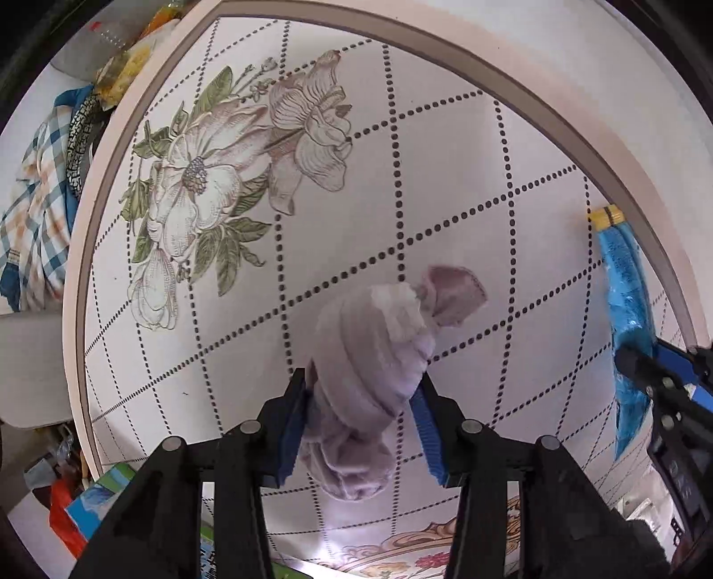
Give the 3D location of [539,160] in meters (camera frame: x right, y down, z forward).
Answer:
(0.087, -0.068, 0.096)

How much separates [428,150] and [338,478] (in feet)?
0.48

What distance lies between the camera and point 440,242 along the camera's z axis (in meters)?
0.11

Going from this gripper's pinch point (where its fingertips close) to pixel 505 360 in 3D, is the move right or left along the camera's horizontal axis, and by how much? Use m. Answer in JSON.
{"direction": "right", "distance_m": 0.071}

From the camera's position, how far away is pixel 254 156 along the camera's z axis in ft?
0.35

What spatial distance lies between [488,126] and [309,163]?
0.08 m

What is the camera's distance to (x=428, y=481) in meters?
0.14

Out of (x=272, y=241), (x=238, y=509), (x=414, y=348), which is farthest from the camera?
(x=272, y=241)

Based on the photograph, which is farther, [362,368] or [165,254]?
[165,254]

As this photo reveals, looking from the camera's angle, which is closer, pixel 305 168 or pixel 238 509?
pixel 238 509

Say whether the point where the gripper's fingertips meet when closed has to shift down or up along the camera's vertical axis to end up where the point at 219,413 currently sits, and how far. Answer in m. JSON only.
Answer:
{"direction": "down", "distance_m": 0.030}

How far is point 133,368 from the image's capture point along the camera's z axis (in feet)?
0.45

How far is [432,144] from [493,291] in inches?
2.77

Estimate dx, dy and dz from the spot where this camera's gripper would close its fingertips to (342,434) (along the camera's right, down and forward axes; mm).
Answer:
(-6, 17, -33)

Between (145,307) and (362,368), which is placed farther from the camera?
(145,307)

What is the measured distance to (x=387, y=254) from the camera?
11.2 centimetres

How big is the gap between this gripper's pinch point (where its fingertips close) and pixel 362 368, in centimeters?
3.9

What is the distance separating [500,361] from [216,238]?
0.488ft

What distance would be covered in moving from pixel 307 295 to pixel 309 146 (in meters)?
0.07

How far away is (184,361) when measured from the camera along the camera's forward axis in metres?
0.13

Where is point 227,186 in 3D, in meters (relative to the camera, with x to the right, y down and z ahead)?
(-0.062, -0.055, 0.110)

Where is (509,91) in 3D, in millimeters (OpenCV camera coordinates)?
(75, -106, 89)

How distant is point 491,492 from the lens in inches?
1.89

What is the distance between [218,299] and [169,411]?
0.10 metres

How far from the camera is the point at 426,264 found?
0.11 meters

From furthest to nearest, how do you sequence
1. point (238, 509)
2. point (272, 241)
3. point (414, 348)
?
point (272, 241), point (414, 348), point (238, 509)

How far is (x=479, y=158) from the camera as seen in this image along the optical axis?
3.93 inches
